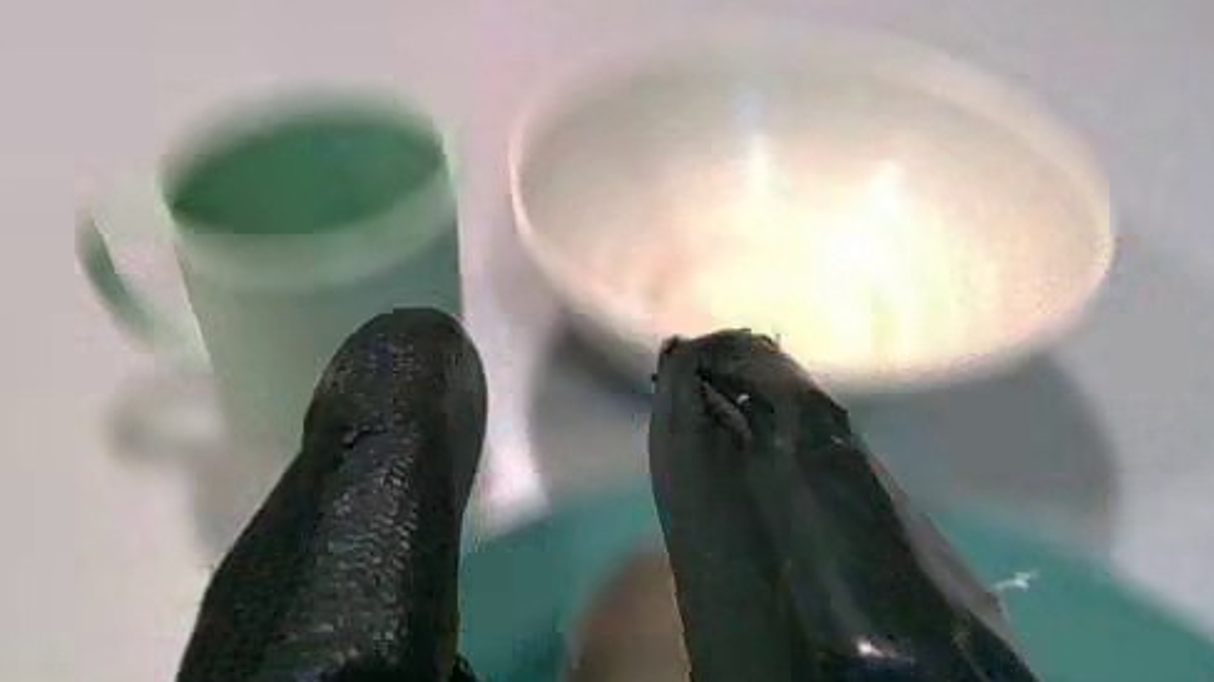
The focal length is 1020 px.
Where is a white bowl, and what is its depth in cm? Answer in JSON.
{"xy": [852, 197], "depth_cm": 32.9}
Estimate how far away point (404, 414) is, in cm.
7.9
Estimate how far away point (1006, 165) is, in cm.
29.7
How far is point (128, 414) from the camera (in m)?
0.32
